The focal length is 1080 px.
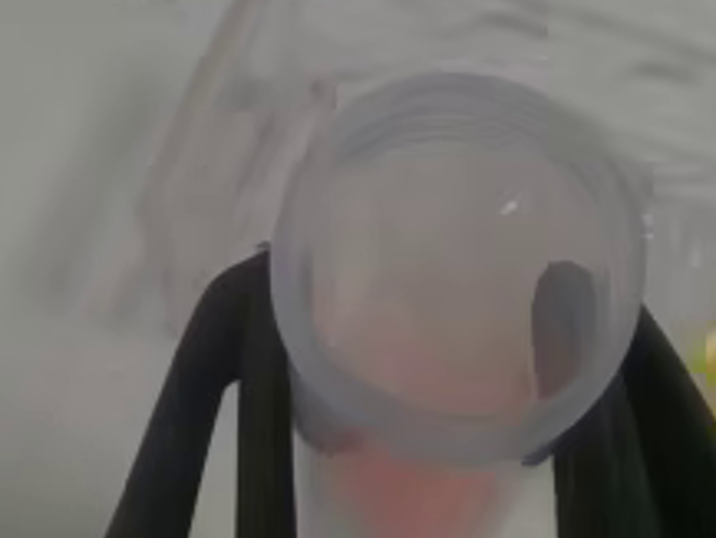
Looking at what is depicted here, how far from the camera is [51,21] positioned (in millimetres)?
323

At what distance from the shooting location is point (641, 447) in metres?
0.095

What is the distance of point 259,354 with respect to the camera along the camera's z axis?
10.8cm

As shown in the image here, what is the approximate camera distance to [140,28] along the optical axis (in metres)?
0.324

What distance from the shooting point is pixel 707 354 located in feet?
0.811

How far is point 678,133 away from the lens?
1.058 feet

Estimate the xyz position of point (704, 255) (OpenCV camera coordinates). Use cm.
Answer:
(9.6, -0.3, 30.1)

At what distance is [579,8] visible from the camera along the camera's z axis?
0.340m

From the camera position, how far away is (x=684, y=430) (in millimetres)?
94

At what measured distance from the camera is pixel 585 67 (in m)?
0.330
